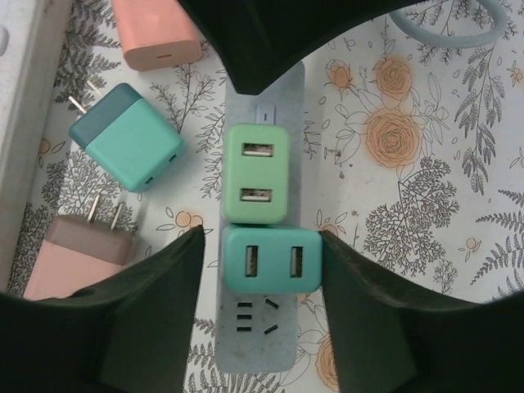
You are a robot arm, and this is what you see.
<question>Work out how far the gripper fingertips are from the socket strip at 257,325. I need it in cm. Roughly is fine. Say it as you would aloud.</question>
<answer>five centimetres</answer>
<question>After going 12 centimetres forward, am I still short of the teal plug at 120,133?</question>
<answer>no</answer>
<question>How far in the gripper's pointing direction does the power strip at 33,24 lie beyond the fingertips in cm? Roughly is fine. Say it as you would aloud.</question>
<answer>nine centimetres</answer>
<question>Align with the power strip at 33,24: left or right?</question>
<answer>left</answer>
